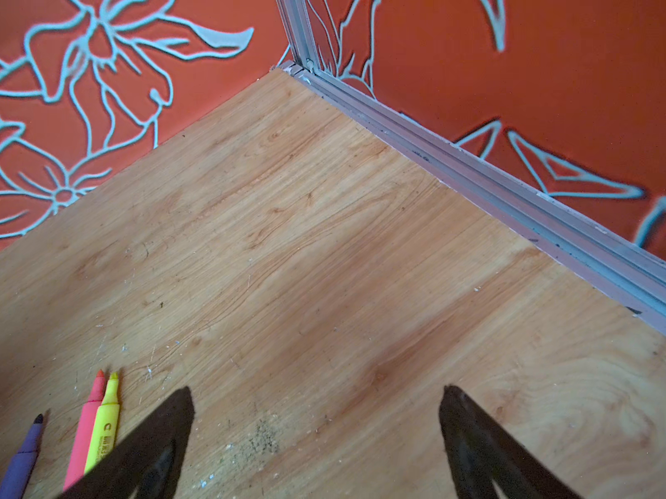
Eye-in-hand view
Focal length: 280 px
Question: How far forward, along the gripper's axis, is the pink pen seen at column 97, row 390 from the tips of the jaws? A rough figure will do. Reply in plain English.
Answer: 4 in in the pointing direction.

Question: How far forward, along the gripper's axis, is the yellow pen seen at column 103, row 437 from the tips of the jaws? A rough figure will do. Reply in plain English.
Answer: 3 in in the pointing direction.

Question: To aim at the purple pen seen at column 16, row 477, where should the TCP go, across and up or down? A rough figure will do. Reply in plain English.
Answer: Shift 9 in left and 7 in down.

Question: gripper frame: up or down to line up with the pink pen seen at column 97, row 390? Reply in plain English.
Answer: It's down in the gripper's frame.

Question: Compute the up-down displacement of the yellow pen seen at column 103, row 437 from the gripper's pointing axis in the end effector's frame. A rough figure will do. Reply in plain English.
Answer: Nudge it 5 in down.

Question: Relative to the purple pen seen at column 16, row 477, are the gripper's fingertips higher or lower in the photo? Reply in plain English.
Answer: In the photo, the gripper's fingertips appear higher than the purple pen seen at column 16, row 477.

